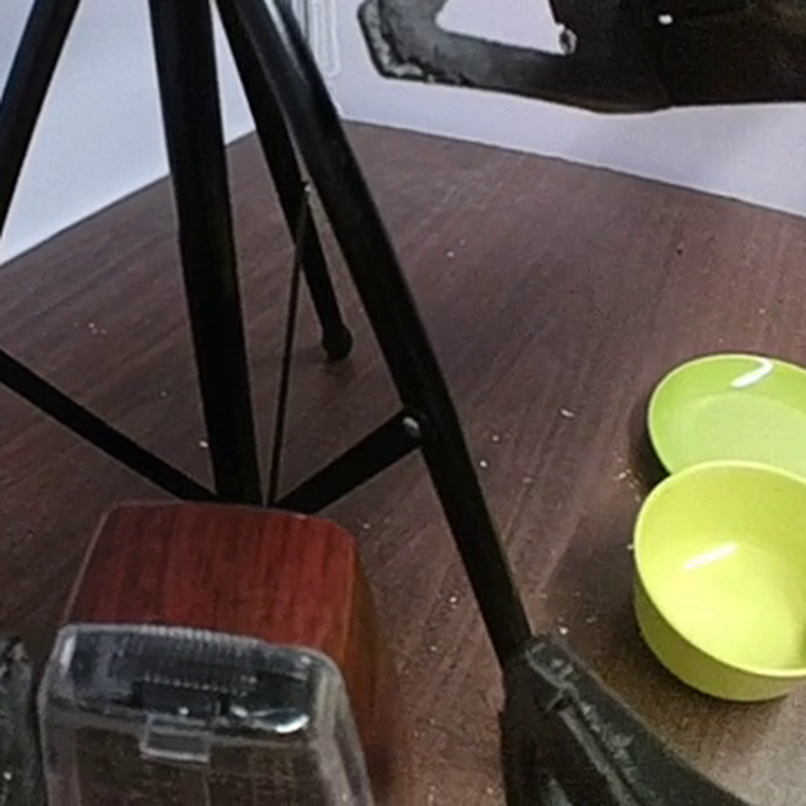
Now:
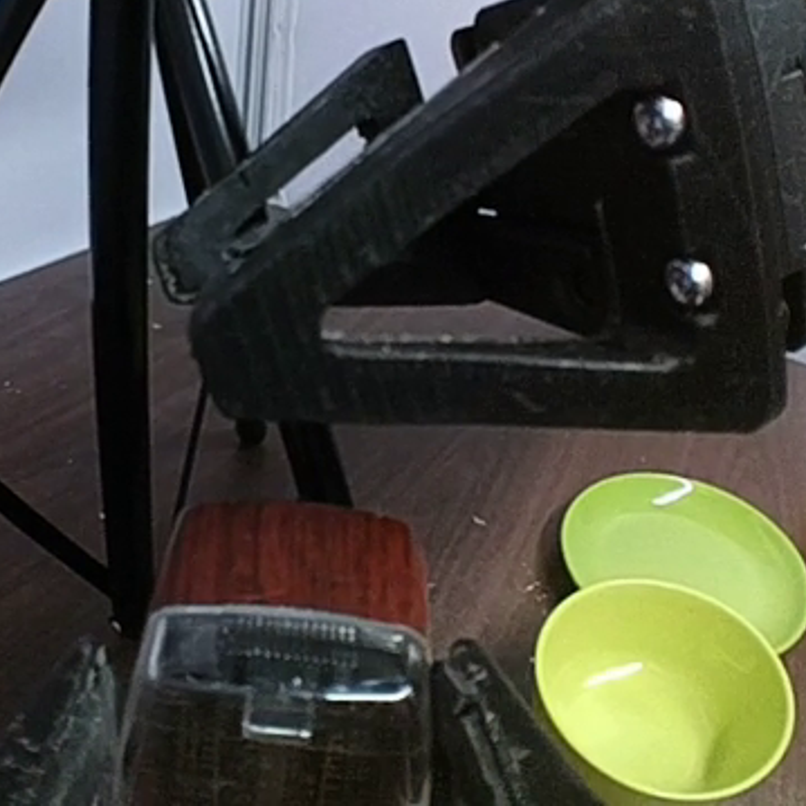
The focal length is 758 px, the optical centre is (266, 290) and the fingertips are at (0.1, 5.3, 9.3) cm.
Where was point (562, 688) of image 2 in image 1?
[661, 573]
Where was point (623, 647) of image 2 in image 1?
[716, 529]
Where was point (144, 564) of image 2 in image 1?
[250, 487]
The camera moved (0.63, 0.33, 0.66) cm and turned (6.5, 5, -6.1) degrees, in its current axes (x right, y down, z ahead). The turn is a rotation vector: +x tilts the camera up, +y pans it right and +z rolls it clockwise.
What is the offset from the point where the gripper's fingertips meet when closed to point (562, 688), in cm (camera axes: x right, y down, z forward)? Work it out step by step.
In image 1: (661, 573)
Lens distortion: too large to triangulate
Depth by eye: about 26.9 cm
Right of the camera: about 12.3 cm
Down from the camera: about 16.5 cm
Offset = (right, down, depth) - fingertips = (12.3, 16.5, 26.9) - (0.1, 5.3, 9.3) = (12.2, 11.2, 17.6) cm
Between the fingers? no
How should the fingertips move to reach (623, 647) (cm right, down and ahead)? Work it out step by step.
In image 1: (716, 529)
Lens distortion: too large to triangulate
Depth by eye: about 28.4 cm
Right of the camera: about 15.8 cm
Down from the camera: about 15.8 cm
Offset = (right, down, depth) - fingertips = (15.8, 15.8, 28.4) - (0.1, 5.3, 9.3) = (15.7, 10.5, 19.1) cm
Between the fingers? no
